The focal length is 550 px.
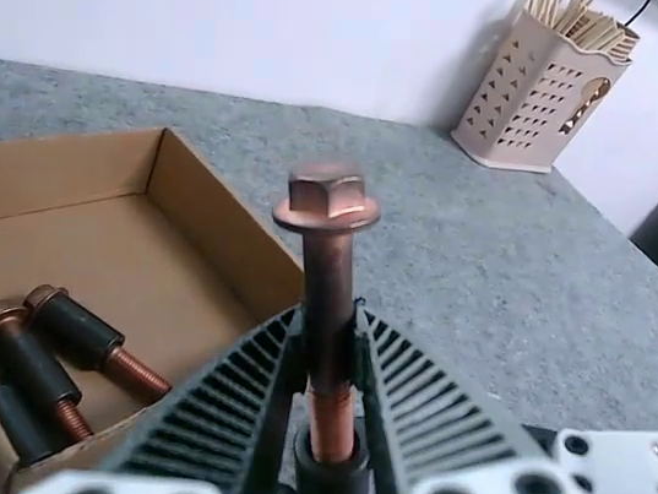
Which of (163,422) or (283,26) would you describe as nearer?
(163,422)

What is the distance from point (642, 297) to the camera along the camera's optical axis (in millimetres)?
546

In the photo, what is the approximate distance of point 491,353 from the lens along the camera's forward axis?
0.38 meters

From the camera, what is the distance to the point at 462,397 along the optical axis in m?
0.10

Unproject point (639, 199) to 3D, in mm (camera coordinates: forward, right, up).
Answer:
(950, 542, 84)

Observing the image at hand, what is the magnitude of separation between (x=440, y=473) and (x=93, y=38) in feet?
1.43

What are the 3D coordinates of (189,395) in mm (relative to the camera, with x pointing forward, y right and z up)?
(100, -25, -26)

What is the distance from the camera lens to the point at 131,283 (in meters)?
0.30

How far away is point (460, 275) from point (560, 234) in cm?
19.7

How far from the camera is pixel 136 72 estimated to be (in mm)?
455

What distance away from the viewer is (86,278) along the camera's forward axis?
294mm

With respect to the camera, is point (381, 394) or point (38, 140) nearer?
point (381, 394)

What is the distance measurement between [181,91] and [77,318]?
0.28 meters

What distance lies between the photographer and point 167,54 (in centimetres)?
45.4

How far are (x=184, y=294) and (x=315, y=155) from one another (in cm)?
22.1

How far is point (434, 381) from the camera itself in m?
0.10

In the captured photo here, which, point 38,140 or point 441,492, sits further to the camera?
point 38,140
